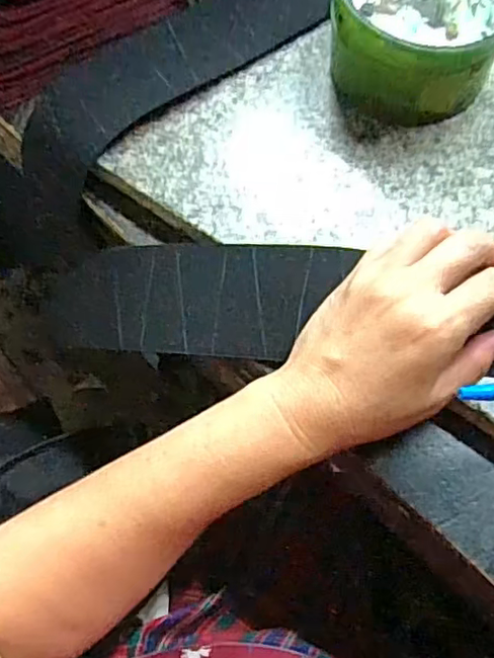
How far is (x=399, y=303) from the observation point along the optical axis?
0.961 feet

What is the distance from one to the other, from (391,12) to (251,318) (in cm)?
17.9

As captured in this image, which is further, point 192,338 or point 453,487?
point 192,338

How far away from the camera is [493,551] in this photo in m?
0.30

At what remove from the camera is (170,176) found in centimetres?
39.0

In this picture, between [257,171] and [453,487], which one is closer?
[453,487]

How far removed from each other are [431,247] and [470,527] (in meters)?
0.14

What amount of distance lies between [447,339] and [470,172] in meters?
0.14

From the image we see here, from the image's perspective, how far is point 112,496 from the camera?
297 mm

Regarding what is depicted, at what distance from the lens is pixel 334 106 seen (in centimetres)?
40.7

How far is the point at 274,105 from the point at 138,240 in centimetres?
12.2

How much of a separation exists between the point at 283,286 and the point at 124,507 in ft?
0.49

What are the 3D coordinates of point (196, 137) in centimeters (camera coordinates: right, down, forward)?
(-3.1, -11.8, 40.3)

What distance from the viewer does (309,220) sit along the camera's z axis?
373 millimetres

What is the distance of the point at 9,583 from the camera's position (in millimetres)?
275

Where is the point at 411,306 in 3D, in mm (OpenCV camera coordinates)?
(77, -9, 290)

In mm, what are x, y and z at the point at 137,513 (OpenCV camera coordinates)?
(-54, 91, 290)

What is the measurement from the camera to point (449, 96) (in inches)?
15.07

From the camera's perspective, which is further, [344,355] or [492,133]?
[492,133]

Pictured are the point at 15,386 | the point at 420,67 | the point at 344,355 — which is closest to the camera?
the point at 344,355

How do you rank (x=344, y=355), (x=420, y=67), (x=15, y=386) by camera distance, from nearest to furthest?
(x=344, y=355) → (x=420, y=67) → (x=15, y=386)

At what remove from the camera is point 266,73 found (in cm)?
42.2

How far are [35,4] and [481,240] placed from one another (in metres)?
0.31
